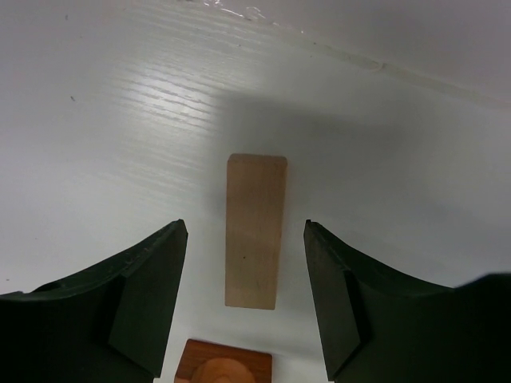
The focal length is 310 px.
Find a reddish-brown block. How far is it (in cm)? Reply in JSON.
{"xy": [223, 370], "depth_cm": 20.8}
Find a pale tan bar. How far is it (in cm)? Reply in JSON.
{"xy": [255, 230], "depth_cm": 16.6}
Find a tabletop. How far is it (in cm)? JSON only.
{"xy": [96, 104], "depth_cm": 16.2}
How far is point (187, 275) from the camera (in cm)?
19.6
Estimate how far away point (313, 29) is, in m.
0.14
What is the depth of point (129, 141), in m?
0.17
